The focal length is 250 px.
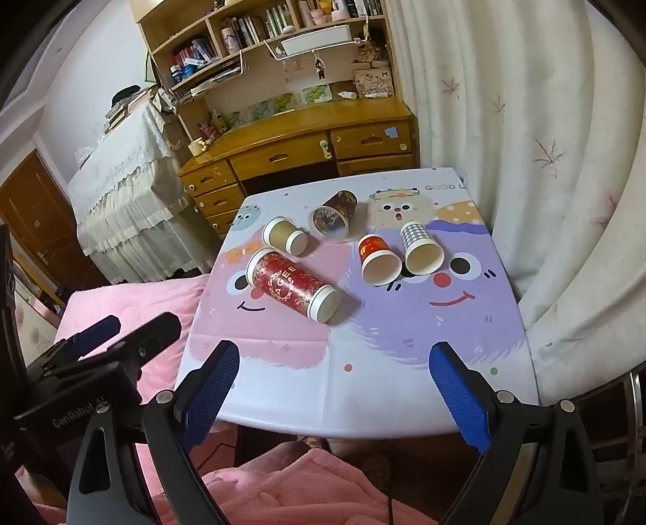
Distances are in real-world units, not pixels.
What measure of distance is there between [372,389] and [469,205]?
1.600ft

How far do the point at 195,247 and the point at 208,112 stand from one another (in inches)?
37.28

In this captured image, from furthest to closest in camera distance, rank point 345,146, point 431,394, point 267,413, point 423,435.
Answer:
point 345,146, point 267,413, point 431,394, point 423,435

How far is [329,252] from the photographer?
21.73 inches

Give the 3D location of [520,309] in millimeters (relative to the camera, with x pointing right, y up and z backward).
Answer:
(348, -77, -335)

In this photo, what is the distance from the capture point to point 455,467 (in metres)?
0.622

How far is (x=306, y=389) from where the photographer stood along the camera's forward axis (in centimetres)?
36.8

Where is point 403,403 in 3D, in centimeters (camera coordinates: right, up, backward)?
(11.8, -20.8, -31.4)

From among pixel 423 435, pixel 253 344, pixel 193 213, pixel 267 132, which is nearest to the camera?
pixel 423 435

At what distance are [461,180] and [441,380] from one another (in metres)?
0.703

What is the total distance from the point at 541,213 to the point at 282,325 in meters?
0.511

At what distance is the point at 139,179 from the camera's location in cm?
117.1

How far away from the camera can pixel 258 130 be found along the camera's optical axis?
123.1 cm

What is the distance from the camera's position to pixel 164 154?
3.888 ft

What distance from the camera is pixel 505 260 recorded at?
15.80 inches

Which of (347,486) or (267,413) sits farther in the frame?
(267,413)

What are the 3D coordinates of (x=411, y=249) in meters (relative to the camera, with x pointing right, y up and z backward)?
(0.153, 0.024, -0.413)

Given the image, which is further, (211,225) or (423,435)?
(211,225)

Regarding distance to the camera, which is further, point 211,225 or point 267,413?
point 211,225

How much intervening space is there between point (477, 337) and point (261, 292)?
0.433 m

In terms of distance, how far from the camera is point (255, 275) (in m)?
0.464

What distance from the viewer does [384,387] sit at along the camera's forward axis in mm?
339

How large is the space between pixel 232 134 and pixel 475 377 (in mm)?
1651
